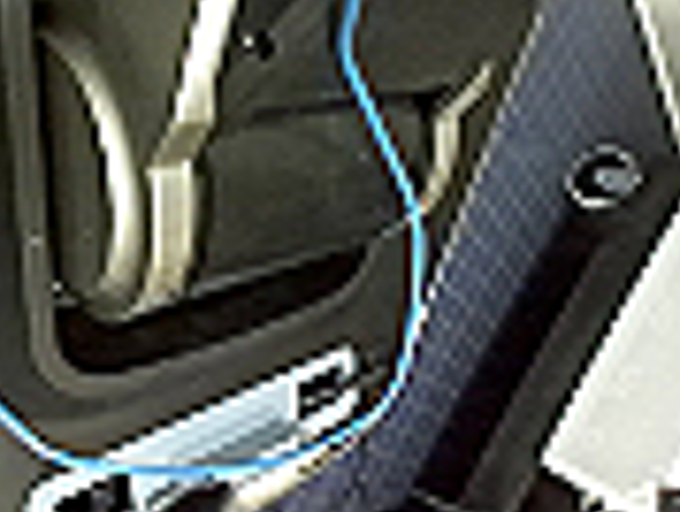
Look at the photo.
Comparing the black plate seen at (538, 385) and the small silver connector block seen at (202, 454), the more distant object is the black plate.
Comparing the point at (462, 294) and the point at (80, 171), the more distant object is the point at (462, 294).
Comparing the point at (271, 156) and the point at (454, 424), the more distant object is the point at (454, 424).
Comparing the point at (561, 263) and the point at (546, 126), the more distant object is the point at (561, 263).
